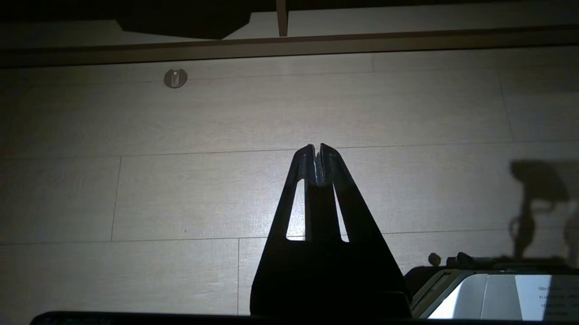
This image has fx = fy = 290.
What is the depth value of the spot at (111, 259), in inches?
The depth is 25.4 inches.

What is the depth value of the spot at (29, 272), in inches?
The depth is 25.4 inches.

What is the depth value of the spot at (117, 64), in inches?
The depth is 29.6 inches.

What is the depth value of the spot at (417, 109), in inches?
The depth is 27.6 inches.

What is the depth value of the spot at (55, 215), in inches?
The depth is 26.6 inches.

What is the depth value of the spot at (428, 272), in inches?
The depth is 24.2 inches.

